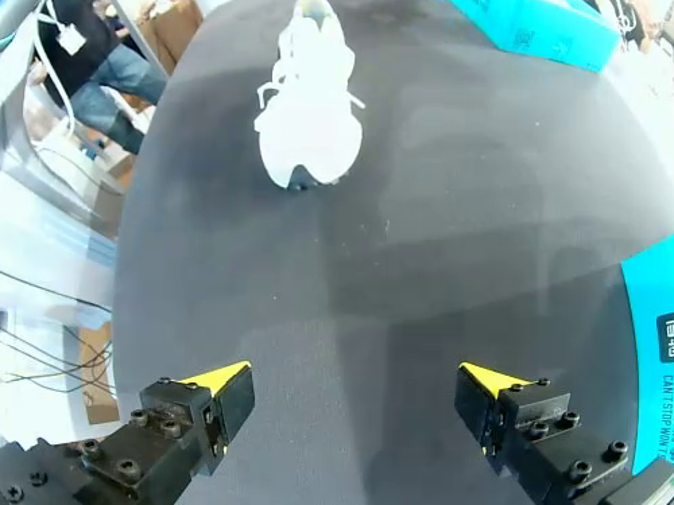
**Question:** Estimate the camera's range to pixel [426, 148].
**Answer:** 29.3cm

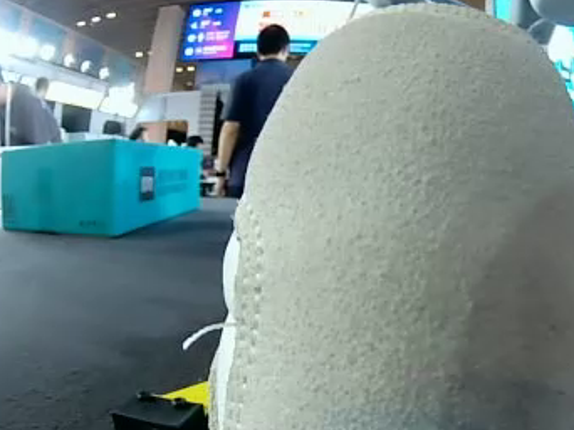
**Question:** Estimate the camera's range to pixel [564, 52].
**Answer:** 114.6cm

